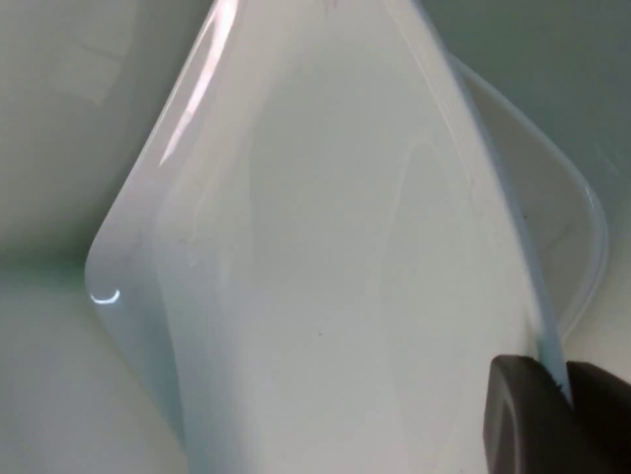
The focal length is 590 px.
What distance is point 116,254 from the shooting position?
14.07 inches

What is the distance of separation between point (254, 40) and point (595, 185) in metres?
0.168

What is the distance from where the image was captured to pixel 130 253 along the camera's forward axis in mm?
353

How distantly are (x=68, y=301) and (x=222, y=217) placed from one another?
0.398 feet

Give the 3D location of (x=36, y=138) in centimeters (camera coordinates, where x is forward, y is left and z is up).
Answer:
(31.1, 14.4, 5.1)

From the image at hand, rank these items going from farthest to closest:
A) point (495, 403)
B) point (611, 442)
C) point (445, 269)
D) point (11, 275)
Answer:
point (11, 275) → point (445, 269) → point (495, 403) → point (611, 442)

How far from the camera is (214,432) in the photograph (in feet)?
1.005

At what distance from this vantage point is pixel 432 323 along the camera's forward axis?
15.4 centimetres

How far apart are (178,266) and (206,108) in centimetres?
8.8

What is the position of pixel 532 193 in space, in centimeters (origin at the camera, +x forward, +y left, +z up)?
(22.5, -8.3, 1.6)

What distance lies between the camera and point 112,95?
0.320 meters

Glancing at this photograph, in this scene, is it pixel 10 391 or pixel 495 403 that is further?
pixel 10 391

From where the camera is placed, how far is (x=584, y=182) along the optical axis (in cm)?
22.4

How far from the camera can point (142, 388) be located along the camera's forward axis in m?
0.339

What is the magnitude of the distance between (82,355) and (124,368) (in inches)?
0.95

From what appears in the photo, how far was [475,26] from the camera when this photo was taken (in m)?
0.257

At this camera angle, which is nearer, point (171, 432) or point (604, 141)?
point (604, 141)
